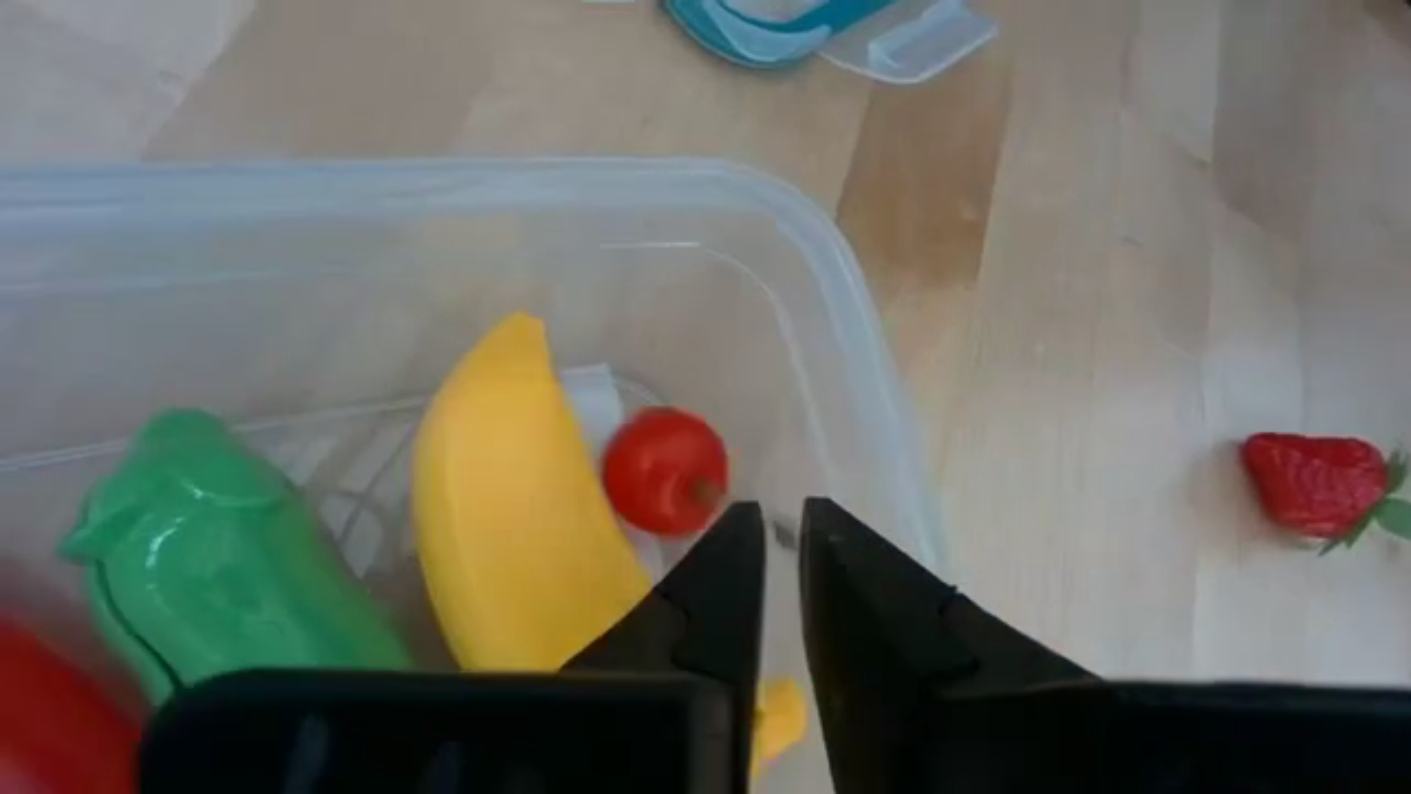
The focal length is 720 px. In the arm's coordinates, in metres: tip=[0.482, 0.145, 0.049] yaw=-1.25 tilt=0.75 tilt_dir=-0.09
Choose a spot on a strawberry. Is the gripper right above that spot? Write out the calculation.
Strawberry: at (1317, 479)
Where the gripper would land: (676, 564)
Gap right in the picture ≈ 0.196 m
Gap up in the picture ≈ 0.031 m
Picture right, in the arm's axes = (cos(yaw), sin(yaw)) = (cos(-1.25), sin(-1.25)) = (0.315, -0.949)
Picture up, in the arm's axes = (-sin(yaw), cos(yaw)) = (0.949, 0.315)
Move = gap right * picture right + gap up * picture up = 0.196 * (0.315, -0.949) + 0.031 * (0.949, 0.315) = (0.091, -0.176) m
New position = tip + move = (0.482, 0.145) + (0.091, -0.176) = (0.573, -0.031) m
Length of the move = sqrt(0.091^2 + (-0.176)^2) = 0.198 m
Lined up (within 0.02 m)? 0.198 >= 0.02, so no
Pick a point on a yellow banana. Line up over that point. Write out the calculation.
Yellow banana: at (512, 519)
Where the gripper would land: (676, 564)
Gap right in the picture ≈ -0.038 m
Gap up in the picture ≈ 0.002 m
Picture right, in the arm's axes = (cos(yaw), sin(yaw)) = (cos(-1.25), sin(-1.25)) = (0.315, -0.949)
Picture up, in the arm's axes = (-sin(yaw), cos(yaw)) = (0.949, 0.315)
Move = gap right * picture right + gap up * picture up = -0.038 * (0.315, -0.949) + 0.002 * (0.949, 0.315) = (-0.010, 0.037) m
New position = tip + move = (0.482, 0.145) + (-0.010, 0.037) = (0.472, 0.182) m
Length of the move = sqrt((-0.010)^2 + 0.037^2) = 0.038 m
Lined up already (within 0.02 m)? 0.038 >= 0.02, so no
